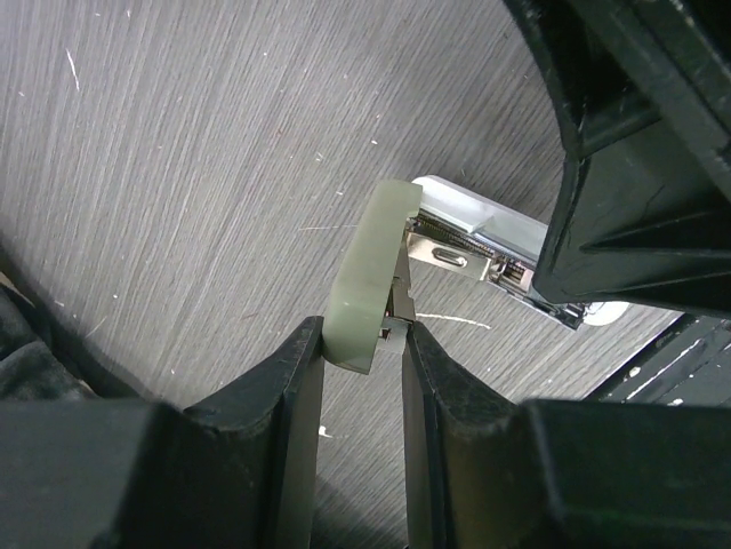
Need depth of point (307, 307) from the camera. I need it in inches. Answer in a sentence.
Looking through the camera, point (307, 307) is about 11.2 in away.
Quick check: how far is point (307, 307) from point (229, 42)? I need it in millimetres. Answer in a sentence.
From point (307, 307) to point (229, 42) it is 159 mm.
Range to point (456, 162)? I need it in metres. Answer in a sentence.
From the lens, point (456, 162) is about 0.227 m away.
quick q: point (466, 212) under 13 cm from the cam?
no
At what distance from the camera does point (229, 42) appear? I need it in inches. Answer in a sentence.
In camera coordinates, point (229, 42) has a depth of 9.8 in.
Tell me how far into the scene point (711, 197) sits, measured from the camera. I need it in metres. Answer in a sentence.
Point (711, 197) appears at a camera distance of 0.096 m.
